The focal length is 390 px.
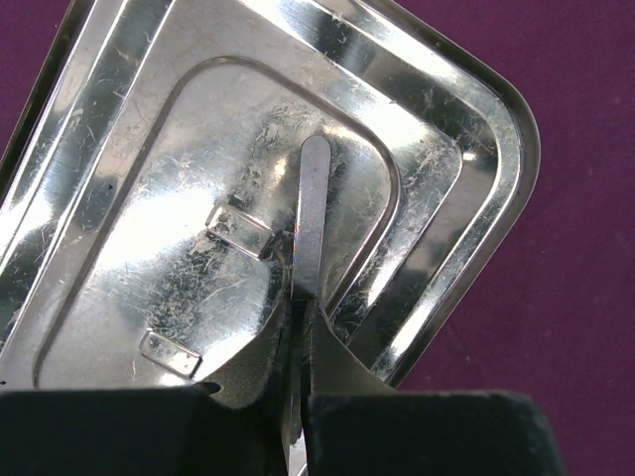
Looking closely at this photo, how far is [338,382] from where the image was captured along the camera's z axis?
2.97 inches

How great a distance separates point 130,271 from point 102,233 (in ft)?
0.057

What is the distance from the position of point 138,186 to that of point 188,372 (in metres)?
0.075

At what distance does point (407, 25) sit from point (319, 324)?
0.101 metres

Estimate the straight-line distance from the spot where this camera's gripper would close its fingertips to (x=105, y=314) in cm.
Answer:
7.8

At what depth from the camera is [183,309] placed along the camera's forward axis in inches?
5.88

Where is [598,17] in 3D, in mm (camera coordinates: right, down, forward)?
(92, -75, 128)

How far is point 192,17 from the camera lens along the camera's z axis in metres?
0.129

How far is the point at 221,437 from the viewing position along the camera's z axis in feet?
0.131

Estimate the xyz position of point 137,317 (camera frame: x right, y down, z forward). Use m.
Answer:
(-0.073, 0.030, 0.150)

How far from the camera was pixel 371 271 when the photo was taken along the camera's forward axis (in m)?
0.145

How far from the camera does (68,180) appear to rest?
0.141 metres

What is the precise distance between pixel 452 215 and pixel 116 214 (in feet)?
0.406

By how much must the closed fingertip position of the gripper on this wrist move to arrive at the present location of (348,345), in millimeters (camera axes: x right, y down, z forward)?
(18, 16, 2)

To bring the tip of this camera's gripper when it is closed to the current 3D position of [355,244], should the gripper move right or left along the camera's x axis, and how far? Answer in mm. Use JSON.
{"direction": "right", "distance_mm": 20}

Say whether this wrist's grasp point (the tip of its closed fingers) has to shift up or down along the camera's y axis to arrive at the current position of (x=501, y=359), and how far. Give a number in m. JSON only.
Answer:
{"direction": "down", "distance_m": 0.022}

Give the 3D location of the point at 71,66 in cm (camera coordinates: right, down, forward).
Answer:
(-8.8, -6.1, 13.3)

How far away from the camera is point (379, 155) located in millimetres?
137

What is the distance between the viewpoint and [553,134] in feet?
0.443

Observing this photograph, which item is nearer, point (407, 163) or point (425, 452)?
point (425, 452)

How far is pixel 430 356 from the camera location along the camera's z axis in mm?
151

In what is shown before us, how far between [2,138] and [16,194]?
2.0cm

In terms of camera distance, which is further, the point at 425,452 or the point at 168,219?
the point at 168,219

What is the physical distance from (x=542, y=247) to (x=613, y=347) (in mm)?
51
